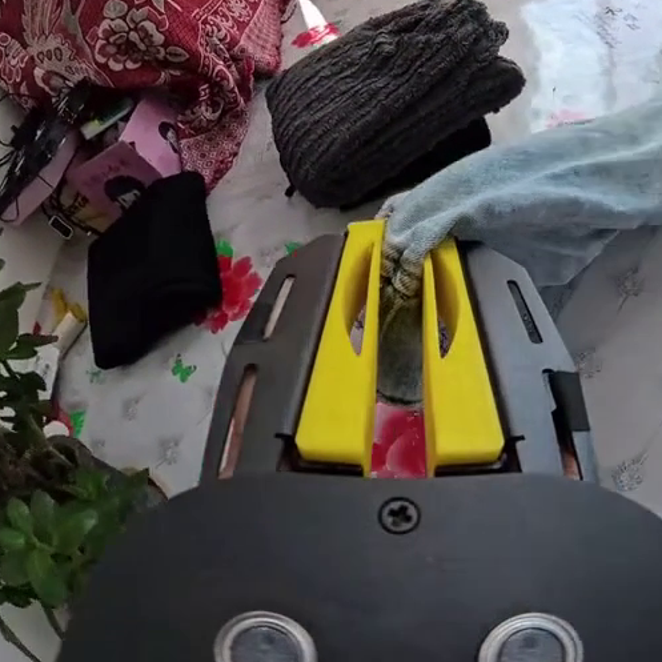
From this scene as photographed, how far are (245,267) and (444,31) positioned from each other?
46.9cm

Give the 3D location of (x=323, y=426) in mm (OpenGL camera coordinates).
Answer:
(-2, -19, -74)

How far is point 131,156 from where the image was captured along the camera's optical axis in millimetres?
607

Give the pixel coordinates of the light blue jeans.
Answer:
(617, 161)

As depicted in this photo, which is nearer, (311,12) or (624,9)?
(624,9)

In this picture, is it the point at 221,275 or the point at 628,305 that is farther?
the point at 221,275

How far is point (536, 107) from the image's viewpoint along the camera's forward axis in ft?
1.64

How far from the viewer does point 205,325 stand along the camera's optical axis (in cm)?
61.6

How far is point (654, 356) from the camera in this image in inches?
13.18

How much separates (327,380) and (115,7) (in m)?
0.82

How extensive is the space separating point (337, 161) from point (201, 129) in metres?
0.49

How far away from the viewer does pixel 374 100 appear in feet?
1.29

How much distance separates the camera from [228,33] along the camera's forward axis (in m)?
0.67

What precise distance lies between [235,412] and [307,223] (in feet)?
1.82

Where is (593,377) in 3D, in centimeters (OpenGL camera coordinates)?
(29.0, -7.0, -36.3)

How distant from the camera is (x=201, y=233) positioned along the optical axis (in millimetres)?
630

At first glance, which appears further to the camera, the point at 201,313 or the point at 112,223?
the point at 112,223

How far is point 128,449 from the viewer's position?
0.61m
